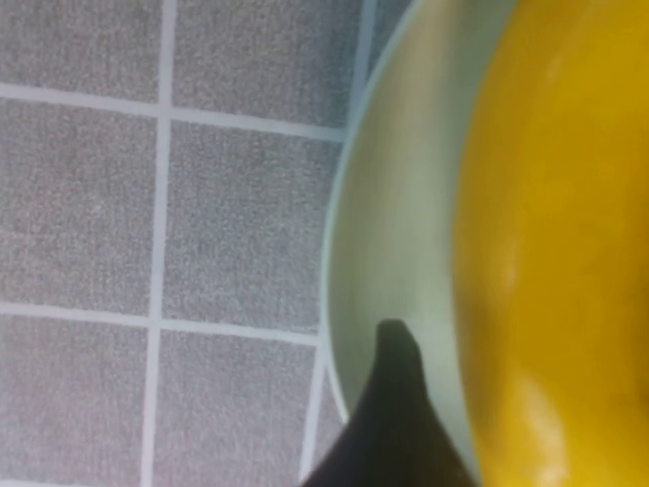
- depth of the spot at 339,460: 2.6 inches
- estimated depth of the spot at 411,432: 2.8 inches
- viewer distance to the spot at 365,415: 3.0 inches
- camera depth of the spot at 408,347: 4.1 inches
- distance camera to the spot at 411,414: 3.1 inches
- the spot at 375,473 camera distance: 2.4 inches
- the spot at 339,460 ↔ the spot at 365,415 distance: 0.5 inches
